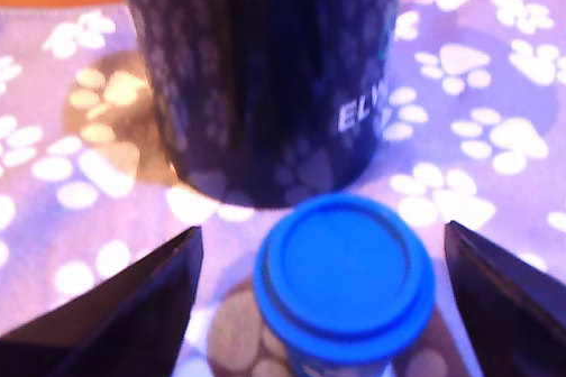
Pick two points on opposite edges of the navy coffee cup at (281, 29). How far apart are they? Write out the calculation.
Physical span ~ 7.2 cm
Endpoints: (136, 29), (393, 29)
Apparent span = 393 - 136 = 257 px
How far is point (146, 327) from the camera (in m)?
0.095
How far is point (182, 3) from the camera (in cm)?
12.0
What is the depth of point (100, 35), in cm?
22.8
